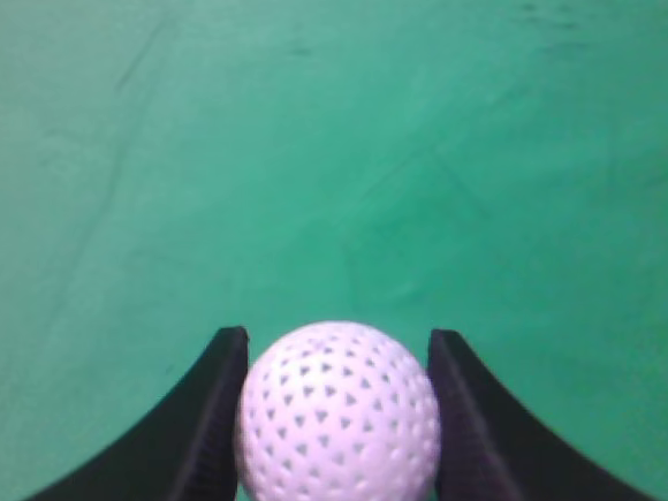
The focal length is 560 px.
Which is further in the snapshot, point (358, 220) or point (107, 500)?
point (358, 220)

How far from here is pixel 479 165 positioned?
0.181 metres

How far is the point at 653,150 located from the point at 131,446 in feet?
0.570

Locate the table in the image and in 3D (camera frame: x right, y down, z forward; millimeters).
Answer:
(308, 143), at (-8, -35, 182)

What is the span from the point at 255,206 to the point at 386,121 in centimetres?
5.1

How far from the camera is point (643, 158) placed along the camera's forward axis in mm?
180

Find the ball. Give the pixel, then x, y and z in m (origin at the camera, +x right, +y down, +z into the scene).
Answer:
[340, 420], at (0.001, 0.027, 0.092)

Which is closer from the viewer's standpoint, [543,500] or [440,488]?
[543,500]

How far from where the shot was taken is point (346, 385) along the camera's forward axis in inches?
3.74

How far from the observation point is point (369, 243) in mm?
181

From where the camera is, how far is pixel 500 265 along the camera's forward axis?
7.06 inches

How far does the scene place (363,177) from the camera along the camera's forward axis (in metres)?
0.181

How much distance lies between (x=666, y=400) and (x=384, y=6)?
0.498 ft

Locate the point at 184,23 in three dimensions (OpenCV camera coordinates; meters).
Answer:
(-0.049, -0.075, 0.185)

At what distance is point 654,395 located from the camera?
17.7 centimetres

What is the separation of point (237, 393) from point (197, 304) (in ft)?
0.284

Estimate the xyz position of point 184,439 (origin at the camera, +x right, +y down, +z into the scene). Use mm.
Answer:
(-20, 26, 79)

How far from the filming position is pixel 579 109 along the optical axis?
0.181m

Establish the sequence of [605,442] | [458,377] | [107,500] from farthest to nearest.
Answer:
[605,442] → [458,377] → [107,500]
